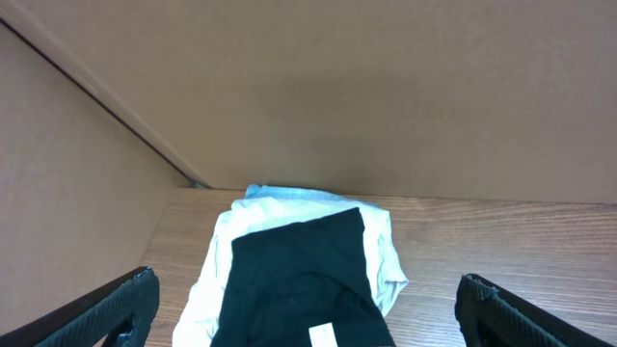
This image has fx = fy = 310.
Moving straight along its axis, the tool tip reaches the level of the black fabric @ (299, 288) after 206mm.
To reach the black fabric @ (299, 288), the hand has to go left.
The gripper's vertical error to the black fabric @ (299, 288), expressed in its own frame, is 216mm down.
